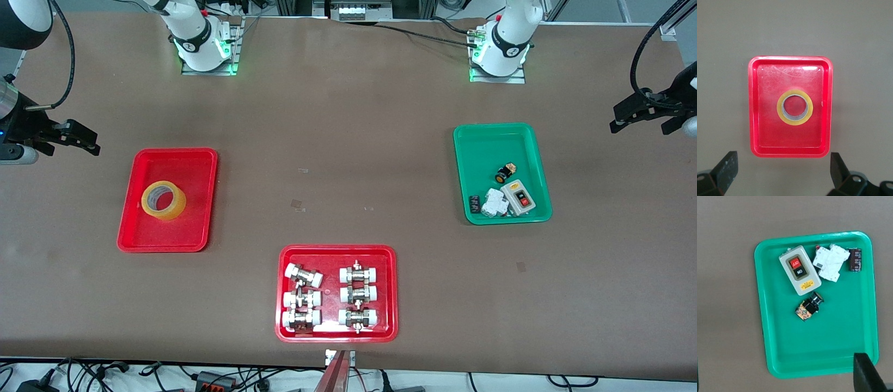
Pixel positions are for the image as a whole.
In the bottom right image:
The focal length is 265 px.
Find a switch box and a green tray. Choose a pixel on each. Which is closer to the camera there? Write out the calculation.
Switch box: pixel (797, 272), depth ≈ 56.8 cm
Green tray: pixel (811, 356), depth ≈ 64.3 cm
Depths: 56.8 < 64.3
Closer: switch box
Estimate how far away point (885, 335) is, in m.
0.639
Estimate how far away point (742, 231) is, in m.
0.605
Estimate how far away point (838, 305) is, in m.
0.627
